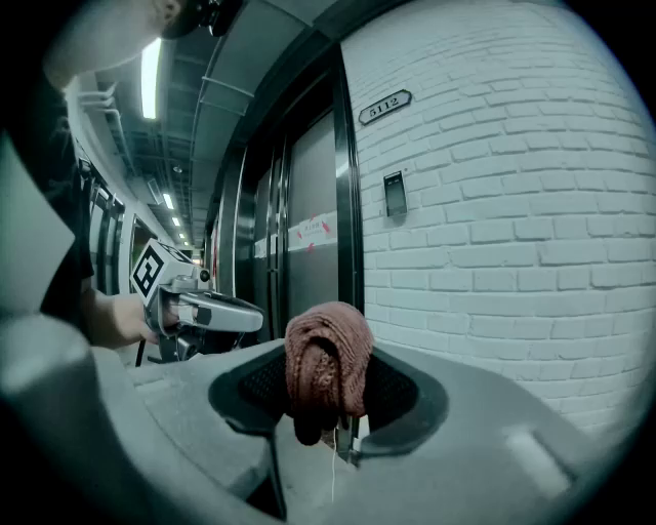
Q: Can you estimate how far the surface at column 432, row 193 is from the surface at column 418, row 167? Use a full sentence.
A: The surface at column 432, row 193 lies at a distance from the surface at column 418, row 167 of about 4 inches.
Q: How far does the surface at column 298, row 213 lie from the point of view of this shot? Use a full sentence.
A: From the viewpoint of this photo, the surface at column 298, row 213 is 49 inches away.
Q: Does the surface at column 418, row 167 sit beyond the 10 inches mark from the camera? Yes or no?
A: yes
Q: Can you tell how far the surface at column 206, row 182 is from the camera? Use a full sentence.
A: The surface at column 206, row 182 sits 103 inches from the camera.
